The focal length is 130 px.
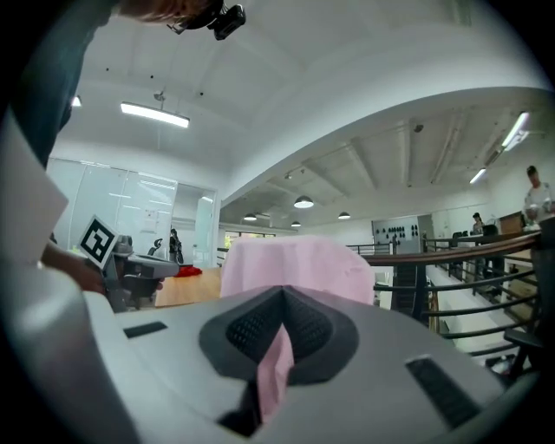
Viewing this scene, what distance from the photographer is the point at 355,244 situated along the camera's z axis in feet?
21.432

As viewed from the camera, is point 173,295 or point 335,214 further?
point 335,214

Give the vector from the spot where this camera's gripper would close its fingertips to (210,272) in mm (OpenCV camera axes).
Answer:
(-840, 558, 1262)

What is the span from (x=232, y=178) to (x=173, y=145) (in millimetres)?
1795

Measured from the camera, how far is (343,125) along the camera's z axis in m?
1.030

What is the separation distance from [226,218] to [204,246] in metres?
3.373

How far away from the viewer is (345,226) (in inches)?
272.01

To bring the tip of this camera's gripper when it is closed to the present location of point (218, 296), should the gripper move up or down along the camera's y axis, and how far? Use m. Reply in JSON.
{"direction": "down", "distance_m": 0.458}

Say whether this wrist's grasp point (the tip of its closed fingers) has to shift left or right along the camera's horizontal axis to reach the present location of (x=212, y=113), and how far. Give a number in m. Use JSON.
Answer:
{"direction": "left", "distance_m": 1.419}

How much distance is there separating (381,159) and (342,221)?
4.000 m

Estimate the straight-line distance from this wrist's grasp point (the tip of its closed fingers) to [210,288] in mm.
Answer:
1076

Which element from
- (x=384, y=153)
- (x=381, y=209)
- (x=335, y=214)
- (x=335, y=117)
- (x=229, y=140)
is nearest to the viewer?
(x=335, y=117)

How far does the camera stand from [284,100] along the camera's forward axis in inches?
73.72

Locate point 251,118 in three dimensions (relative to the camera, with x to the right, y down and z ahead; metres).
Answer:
(-0.705, -2.402, 2.545)

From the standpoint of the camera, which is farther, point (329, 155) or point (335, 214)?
point (335, 214)

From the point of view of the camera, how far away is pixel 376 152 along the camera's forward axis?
3.346 meters

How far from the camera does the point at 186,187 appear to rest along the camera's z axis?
2.638m

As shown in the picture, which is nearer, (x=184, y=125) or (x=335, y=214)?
(x=184, y=125)

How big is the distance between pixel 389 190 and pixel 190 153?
26.843ft

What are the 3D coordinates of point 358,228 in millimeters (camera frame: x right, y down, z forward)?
(4184, 408, 6539)

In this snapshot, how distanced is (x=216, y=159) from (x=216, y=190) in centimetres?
91.4

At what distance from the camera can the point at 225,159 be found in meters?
3.297

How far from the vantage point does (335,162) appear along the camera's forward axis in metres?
4.127

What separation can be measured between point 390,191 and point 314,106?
6415 millimetres

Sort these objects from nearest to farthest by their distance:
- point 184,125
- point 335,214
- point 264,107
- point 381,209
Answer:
point 184,125
point 264,107
point 381,209
point 335,214

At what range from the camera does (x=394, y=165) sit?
12.299 ft

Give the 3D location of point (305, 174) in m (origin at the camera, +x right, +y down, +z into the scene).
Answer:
(0.891, -1.751, 4.725)
